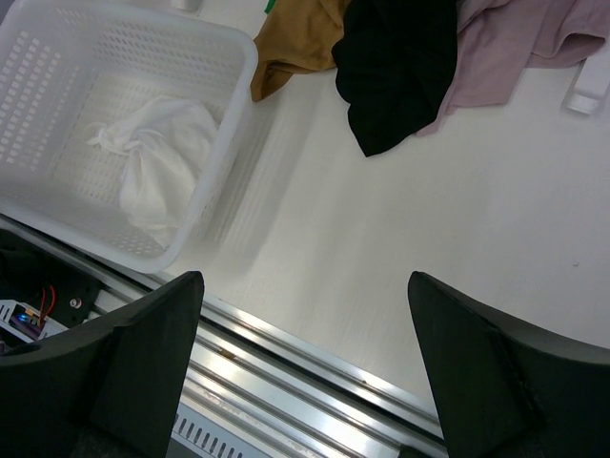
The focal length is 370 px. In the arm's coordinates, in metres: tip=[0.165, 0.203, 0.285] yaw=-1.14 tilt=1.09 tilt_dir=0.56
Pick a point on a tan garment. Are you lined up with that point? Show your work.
Tan garment: pixel (297, 37)
Going straight down, the gripper lands at: (367, 299)
Gap right in the picture ≈ -0.067 m
Gap up in the picture ≈ 0.311 m
Picture right, in the arm's axes = (cos(yaw), sin(yaw)) = (cos(-1.14), sin(-1.14)) = (0.418, -0.909)
Picture up, in the arm's axes = (-sin(yaw), cos(yaw)) = (0.909, 0.418)
Move = gap right × picture right + gap up × picture up = -0.067 × (0.418, -0.909) + 0.311 × (0.909, 0.418) = (0.255, 0.191) m
Target = tip + move = (0.165, 0.203) + (0.255, 0.191) = (0.420, 0.394) m
Length of the move = √(0.255² + 0.191²) = 0.319 m
Lined up (within 0.02 m)? 0.319 ≥ 0.02, so no
